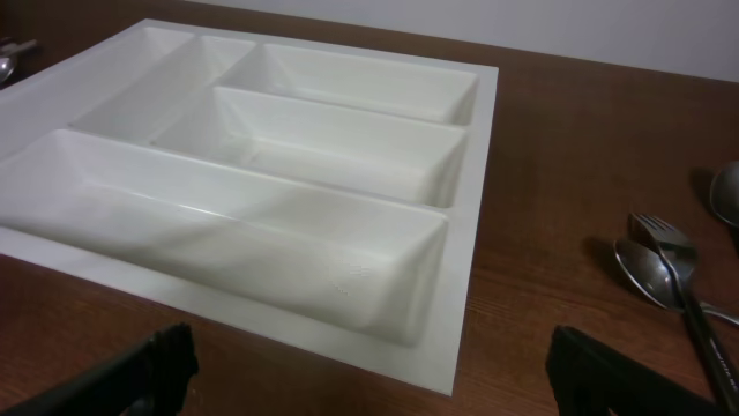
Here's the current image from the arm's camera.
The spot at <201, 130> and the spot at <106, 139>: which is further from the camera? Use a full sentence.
When the spot at <201, 130> and the spot at <106, 139> are compared by camera distance, the farther is the spot at <201, 130>.

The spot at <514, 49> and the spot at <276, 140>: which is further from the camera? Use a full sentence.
When the spot at <514, 49> and the spot at <276, 140> are compared by camera distance, the farther is the spot at <514, 49>.

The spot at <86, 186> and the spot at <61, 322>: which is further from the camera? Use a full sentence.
When the spot at <86, 186> and the spot at <61, 322> are compared by camera distance, the farther is the spot at <86, 186>.

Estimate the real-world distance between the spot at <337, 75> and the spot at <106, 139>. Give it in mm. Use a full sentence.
Measured point to point, the spot at <337, 75> and the spot at <106, 139> are 234 mm apart.

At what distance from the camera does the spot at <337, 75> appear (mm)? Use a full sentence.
Seen from the camera, the spot at <337, 75> lies at a depth of 420 mm.

